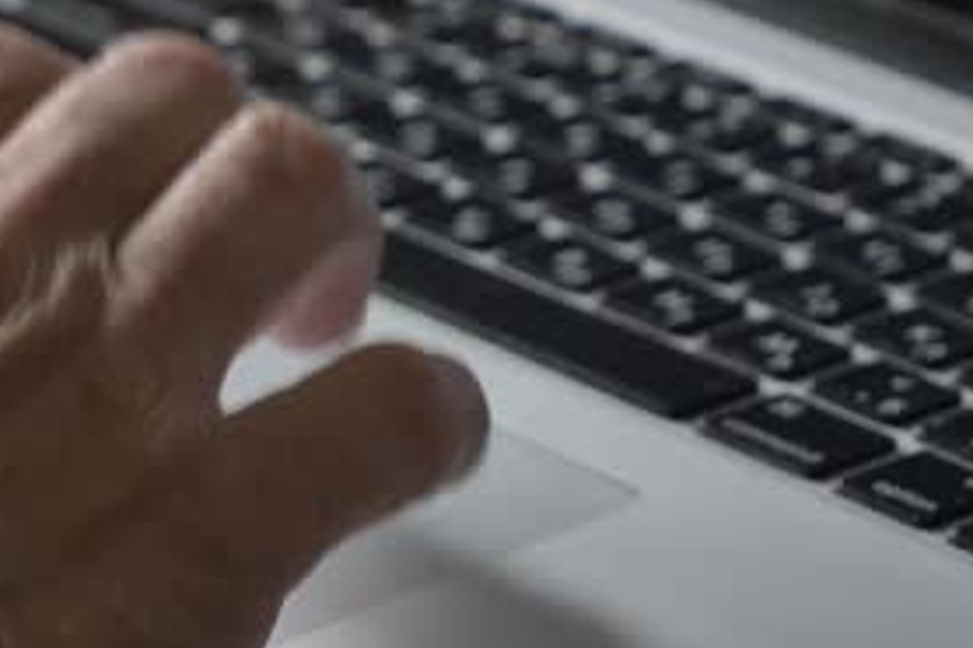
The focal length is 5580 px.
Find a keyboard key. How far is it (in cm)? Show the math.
Location: (561, 334)
Opposite edges: (386, 260), (736, 401)
Apparent size = √((736 - 386)² + (401 - 260)²) = 377 px
True size ≈ 4.2 cm
Distance from the camera = focal length × true size / apparent size = 5580 × 4.2 / 377 = 62.2 cm
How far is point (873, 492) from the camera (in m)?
0.586
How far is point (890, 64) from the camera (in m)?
0.695
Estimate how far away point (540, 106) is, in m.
0.683
